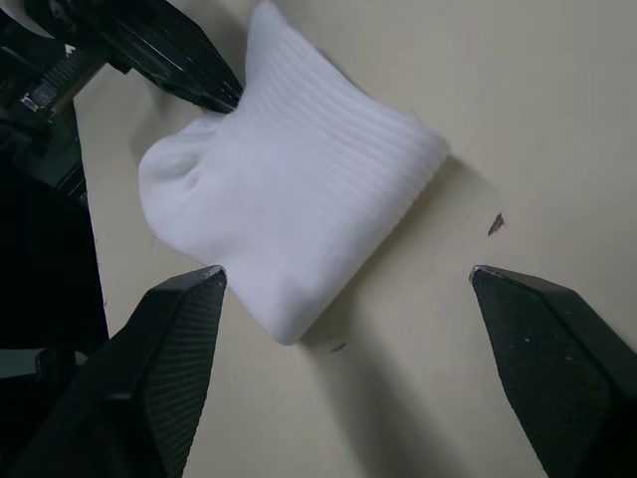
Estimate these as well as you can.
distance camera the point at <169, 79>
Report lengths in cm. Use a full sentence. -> The estimated depth of the point at <169, 79> from the camera is 16.8 centimeters.
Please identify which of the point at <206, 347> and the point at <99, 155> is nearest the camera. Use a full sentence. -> Of the point at <99, 155> and the point at <206, 347>, the one nearer the lens is the point at <206, 347>.
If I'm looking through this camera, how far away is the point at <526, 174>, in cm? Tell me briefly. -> The point at <526, 174> is at a depth of 11.9 centimeters.
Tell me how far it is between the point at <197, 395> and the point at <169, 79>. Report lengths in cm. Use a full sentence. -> The estimated distance from the point at <169, 79> to the point at <197, 395> is 14.1 centimeters.
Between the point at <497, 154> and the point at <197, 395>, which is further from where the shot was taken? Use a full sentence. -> From the camera's viewpoint, the farther of the point at <197, 395> and the point at <497, 154> is the point at <497, 154>.
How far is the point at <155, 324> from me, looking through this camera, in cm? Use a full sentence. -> Along the camera's viewing axis, the point at <155, 324> is 6.7 centimeters out.
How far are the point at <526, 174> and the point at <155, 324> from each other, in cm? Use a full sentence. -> The distance of the point at <526, 174> from the point at <155, 324> is about 11.1 centimeters.
